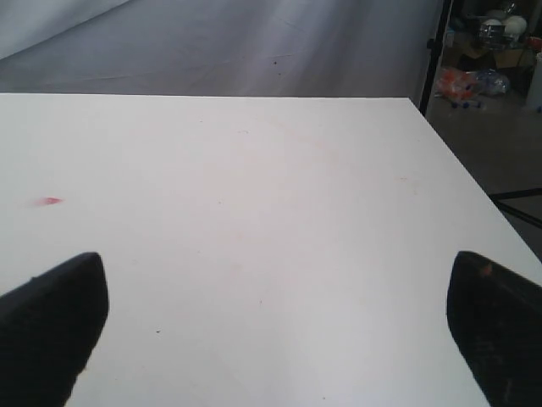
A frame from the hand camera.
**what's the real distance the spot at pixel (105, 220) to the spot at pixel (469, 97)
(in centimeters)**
263.3 cm

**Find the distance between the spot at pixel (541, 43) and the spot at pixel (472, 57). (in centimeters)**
49.0 cm

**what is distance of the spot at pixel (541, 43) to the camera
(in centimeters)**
278.3 cm

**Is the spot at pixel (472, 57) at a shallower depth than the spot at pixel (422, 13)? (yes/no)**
no

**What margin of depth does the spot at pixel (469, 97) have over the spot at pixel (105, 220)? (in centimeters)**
216.5 cm

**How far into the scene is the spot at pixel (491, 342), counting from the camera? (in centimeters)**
10.0 cm

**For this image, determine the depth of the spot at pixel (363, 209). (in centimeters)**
44.8 cm

